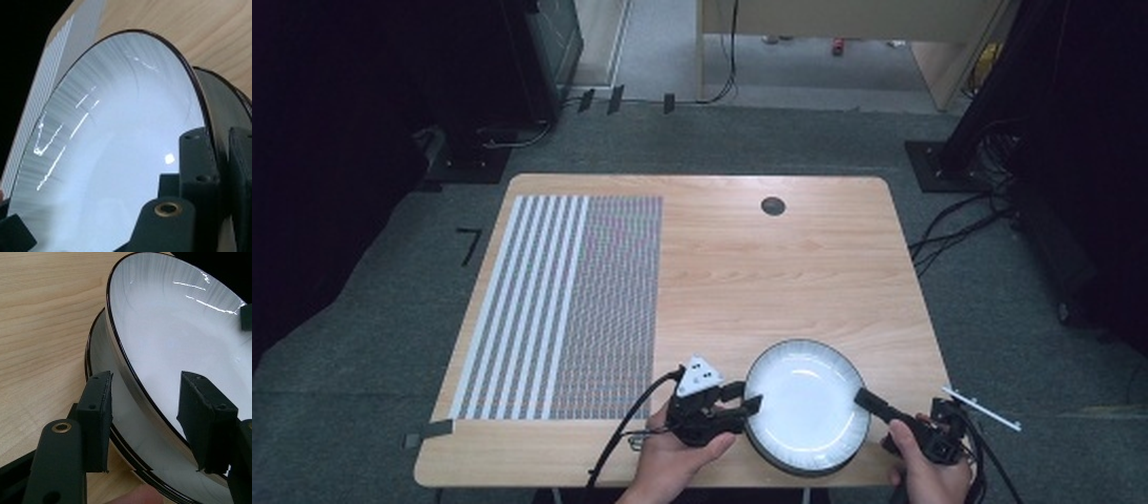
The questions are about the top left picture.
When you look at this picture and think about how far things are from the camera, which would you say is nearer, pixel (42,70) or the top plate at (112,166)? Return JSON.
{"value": "top plate at (112,166)"}
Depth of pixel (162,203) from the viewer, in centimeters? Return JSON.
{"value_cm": 7.0}
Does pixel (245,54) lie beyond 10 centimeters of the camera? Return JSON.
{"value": true}
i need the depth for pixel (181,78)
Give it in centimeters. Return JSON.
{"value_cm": 15.0}
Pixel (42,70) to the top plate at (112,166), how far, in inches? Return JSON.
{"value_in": 22.4}
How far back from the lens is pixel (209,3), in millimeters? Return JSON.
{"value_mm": 254}
